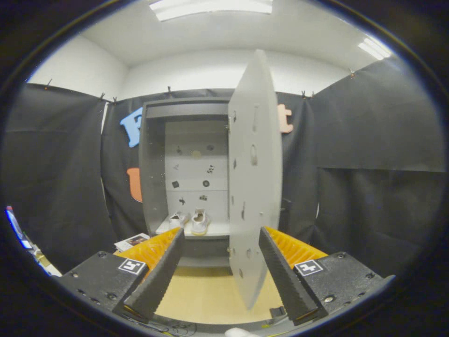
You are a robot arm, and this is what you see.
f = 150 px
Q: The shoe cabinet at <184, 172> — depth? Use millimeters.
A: 774 mm
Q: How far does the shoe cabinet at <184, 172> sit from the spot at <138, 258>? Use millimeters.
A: 716 mm
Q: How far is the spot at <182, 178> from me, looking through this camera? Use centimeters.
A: 77.2 cm
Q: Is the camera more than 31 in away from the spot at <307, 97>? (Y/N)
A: Y
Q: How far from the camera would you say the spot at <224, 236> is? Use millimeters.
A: 584 mm
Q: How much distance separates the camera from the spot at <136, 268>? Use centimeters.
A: 5.8 cm
